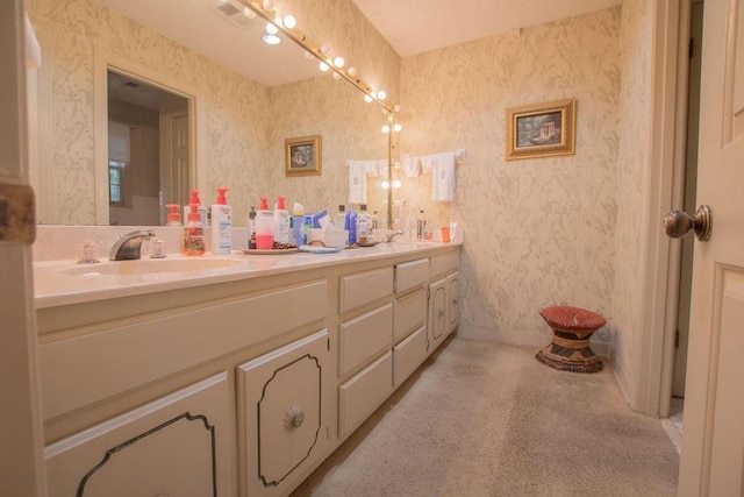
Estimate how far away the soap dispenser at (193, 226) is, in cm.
120.5
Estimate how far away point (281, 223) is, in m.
1.405
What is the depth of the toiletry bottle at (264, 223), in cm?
132.1
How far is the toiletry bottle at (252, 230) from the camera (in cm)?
141.4
